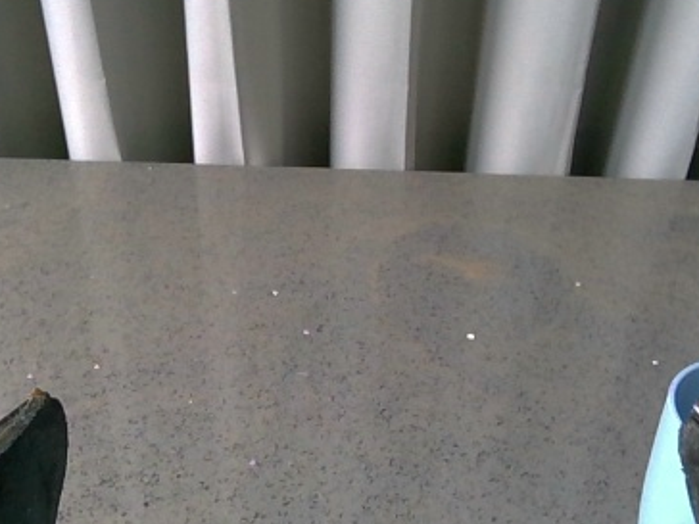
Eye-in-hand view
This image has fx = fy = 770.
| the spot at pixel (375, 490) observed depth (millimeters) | 402 |
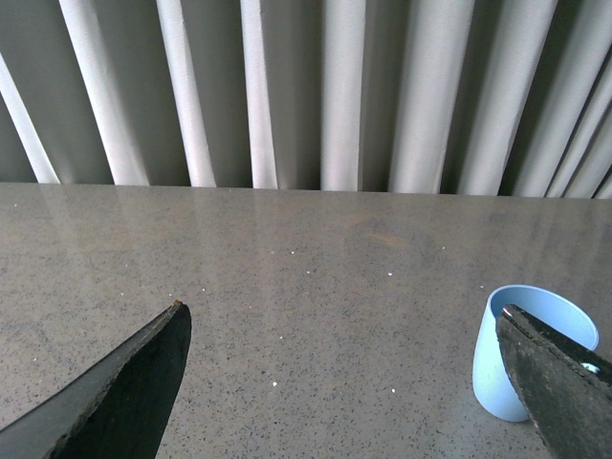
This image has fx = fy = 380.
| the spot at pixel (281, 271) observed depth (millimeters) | 512 |
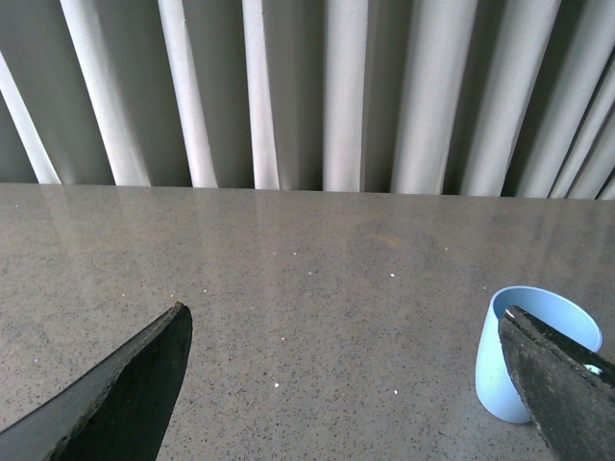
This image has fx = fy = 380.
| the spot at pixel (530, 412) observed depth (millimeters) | 88 |
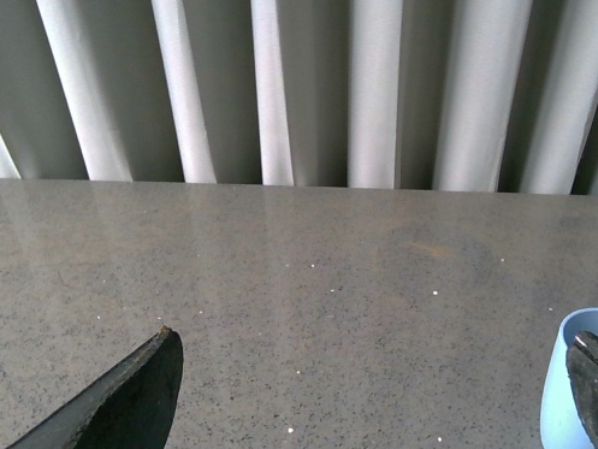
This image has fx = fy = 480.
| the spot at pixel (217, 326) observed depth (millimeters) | 464 |
